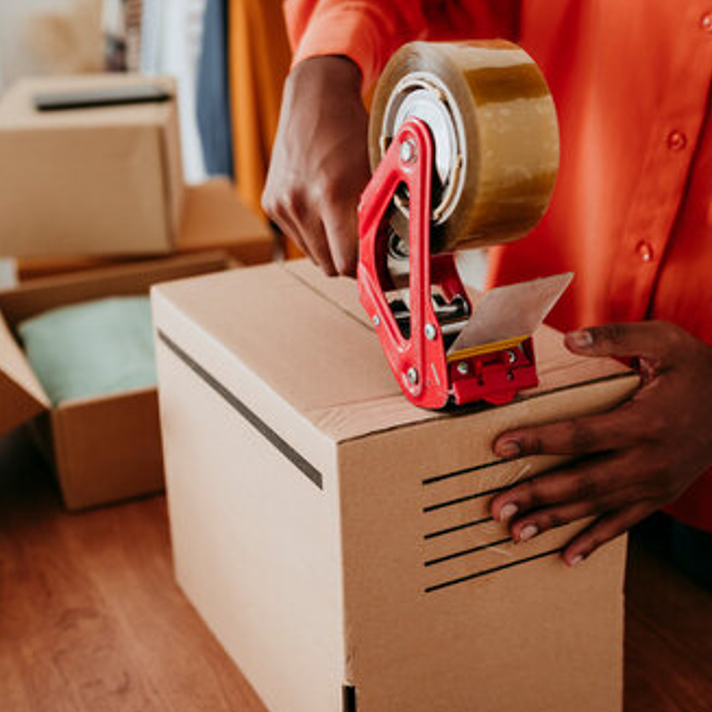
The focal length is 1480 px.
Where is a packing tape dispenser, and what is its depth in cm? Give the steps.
Location: (449, 207)
Opposite edges: (449, 403), (462, 42)
Apparent span = √((462 - 449)² + (403 - 42)²) = 361 px
Real span ≈ 20.2 cm
Distance from the camera = focal length · real span / apparent span = 1480 · 20.2 / 361 = 82.8 cm
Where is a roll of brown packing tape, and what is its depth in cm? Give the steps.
Location: (473, 136)
Opposite edges: (436, 44), (517, 238)
Apparent span = √((517 - 436)² + (238 - 44)²) = 210 px
Real span ≈ 11.2 cm
Distance from the camera = focal length · real span / apparent span = 1480 · 11.2 / 210 = 78.9 cm
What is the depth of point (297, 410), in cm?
85.3
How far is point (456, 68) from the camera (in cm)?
78.7
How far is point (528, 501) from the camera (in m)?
0.871
